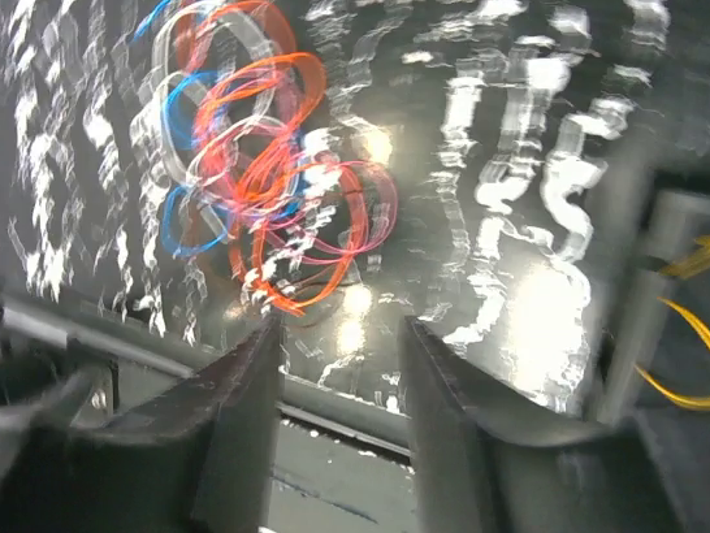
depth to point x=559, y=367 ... 33.7 cm
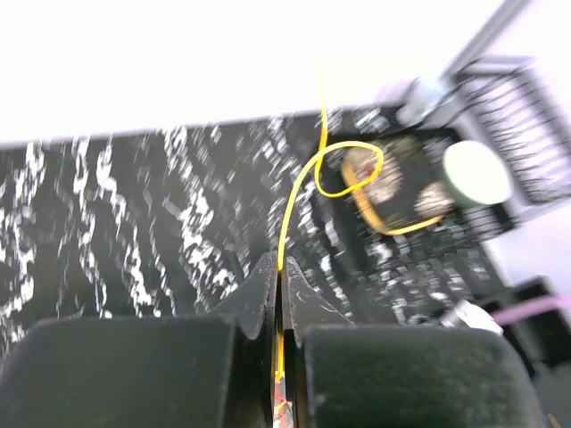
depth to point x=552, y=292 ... 66.8 cm
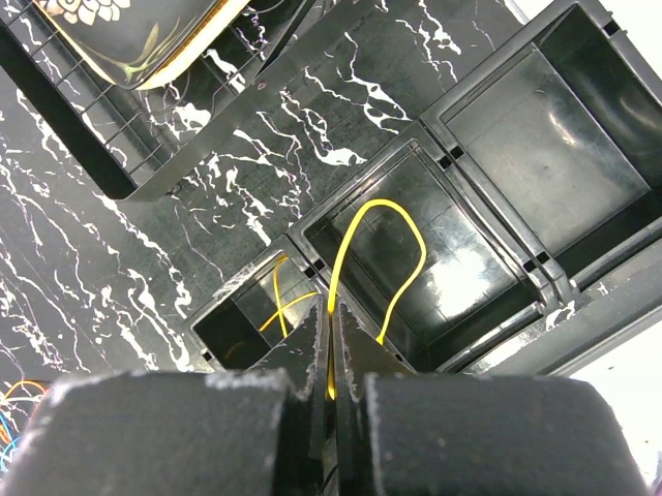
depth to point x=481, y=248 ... 34.4 cm
